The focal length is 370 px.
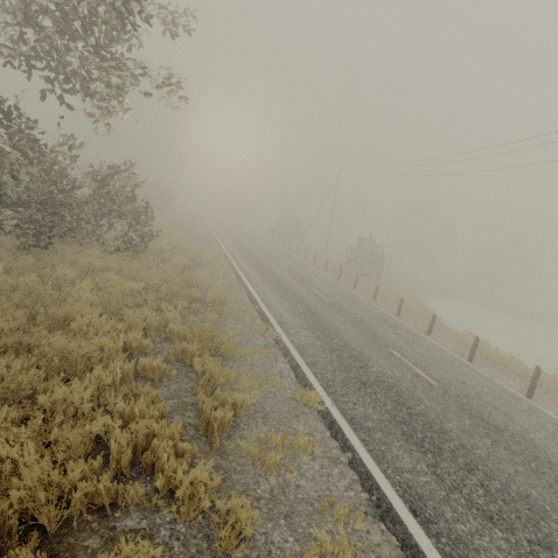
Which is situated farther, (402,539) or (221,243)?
(221,243)

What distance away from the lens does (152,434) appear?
513 cm

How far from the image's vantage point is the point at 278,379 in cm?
824

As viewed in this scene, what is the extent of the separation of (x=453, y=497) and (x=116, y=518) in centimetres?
440

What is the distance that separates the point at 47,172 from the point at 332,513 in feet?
39.4

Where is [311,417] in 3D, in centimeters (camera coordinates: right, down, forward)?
(61, 248, 704)

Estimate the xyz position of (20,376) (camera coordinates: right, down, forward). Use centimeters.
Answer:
(-355, 131, 555)

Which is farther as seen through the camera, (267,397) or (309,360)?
(309,360)

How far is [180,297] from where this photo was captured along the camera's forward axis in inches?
429

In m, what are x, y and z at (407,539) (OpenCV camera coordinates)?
(1.56, 3.09, 4.69)

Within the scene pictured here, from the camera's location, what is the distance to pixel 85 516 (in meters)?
4.12

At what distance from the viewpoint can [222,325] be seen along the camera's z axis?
35.0ft

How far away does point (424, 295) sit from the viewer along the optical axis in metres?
34.8

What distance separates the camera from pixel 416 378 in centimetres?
979

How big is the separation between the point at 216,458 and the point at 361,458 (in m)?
2.23

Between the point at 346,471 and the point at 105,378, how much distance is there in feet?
13.0

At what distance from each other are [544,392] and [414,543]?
445 inches

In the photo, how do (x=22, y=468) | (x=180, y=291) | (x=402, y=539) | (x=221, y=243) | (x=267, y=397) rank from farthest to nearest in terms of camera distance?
1. (x=221, y=243)
2. (x=180, y=291)
3. (x=267, y=397)
4. (x=402, y=539)
5. (x=22, y=468)

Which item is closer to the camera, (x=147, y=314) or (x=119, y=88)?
(x=119, y=88)

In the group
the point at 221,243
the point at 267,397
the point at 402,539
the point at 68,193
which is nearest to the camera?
the point at 402,539

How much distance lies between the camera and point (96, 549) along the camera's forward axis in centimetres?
385
